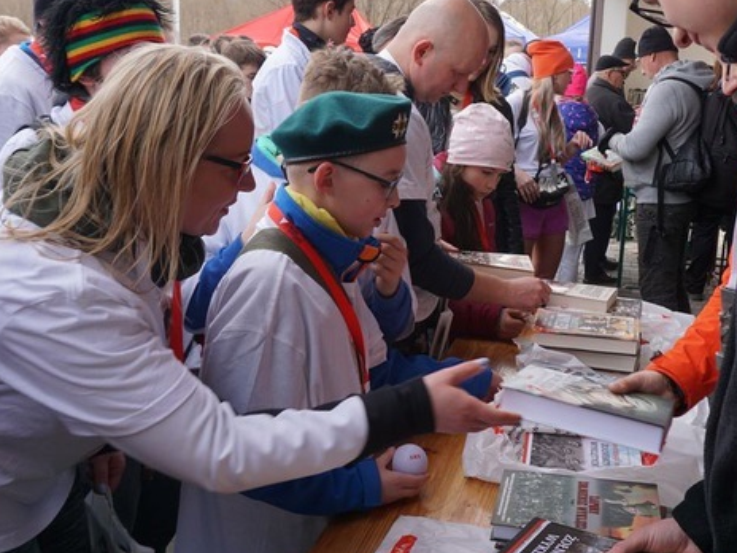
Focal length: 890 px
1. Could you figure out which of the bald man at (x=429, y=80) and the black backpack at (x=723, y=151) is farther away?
the black backpack
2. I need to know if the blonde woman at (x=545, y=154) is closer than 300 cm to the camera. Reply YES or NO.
NO
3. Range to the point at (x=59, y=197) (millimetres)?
1474 mm
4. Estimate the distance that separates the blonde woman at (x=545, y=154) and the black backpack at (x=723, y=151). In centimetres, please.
85.1 cm
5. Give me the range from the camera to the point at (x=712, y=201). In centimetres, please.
386.0 cm
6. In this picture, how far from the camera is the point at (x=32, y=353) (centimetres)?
139.3 cm
